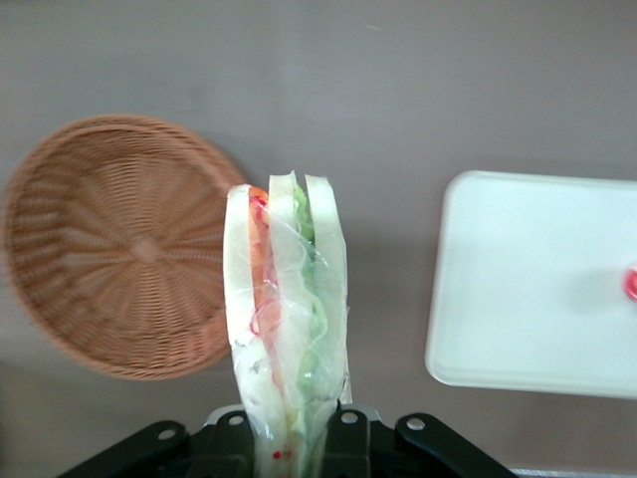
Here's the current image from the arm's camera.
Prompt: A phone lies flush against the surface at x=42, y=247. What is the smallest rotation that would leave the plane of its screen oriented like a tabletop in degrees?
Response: Approximately 54 degrees

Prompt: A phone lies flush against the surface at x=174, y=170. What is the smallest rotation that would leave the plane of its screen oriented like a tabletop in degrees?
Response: Approximately 2 degrees

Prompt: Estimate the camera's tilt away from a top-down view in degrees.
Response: Approximately 10 degrees

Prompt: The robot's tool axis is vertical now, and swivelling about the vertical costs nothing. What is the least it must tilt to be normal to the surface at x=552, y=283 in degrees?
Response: Approximately 0 degrees

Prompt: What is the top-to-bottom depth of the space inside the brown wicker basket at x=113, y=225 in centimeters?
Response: Approximately 4.4 centimetres

